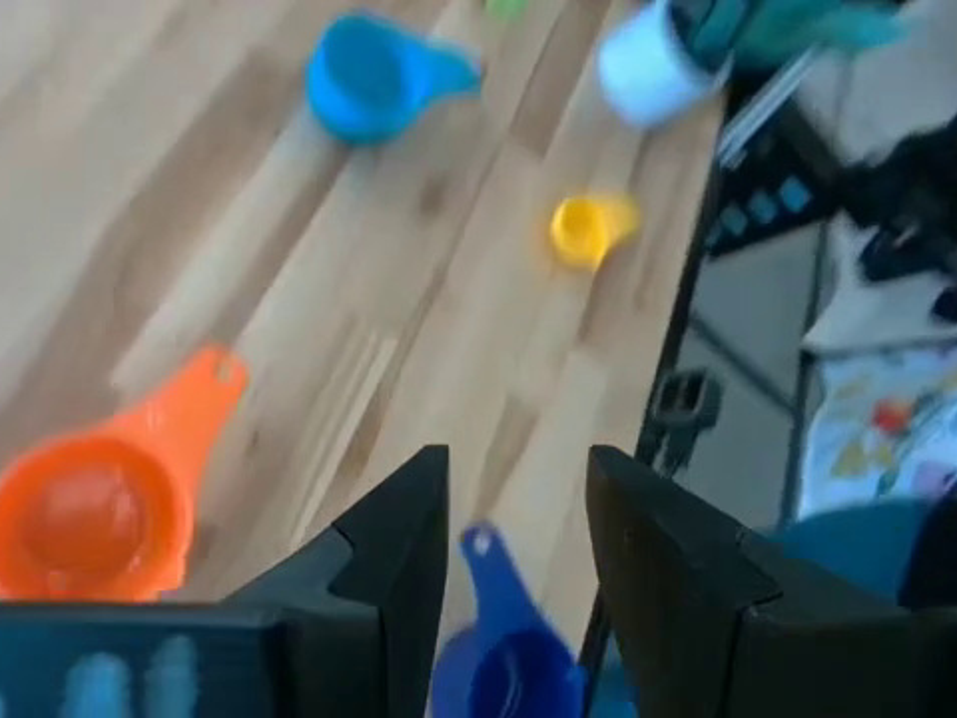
[request] To bring the handle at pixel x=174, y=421 into the middle of the view after focusing on the blue cup at pixel x=381, y=72, should I tell the operator to pan right or left?
[reply] left
[request] Facing the camera, which way do I nudge the blue cup at pixel x=381, y=72 so it gets nearer the handle, my right or left?
[reply] right
[request] Of the two upright gridlines in a rule-of-thirds overlay, which one, left or right, is more distant from the orange measuring cup at pixel x=86, y=515?
[reply] right
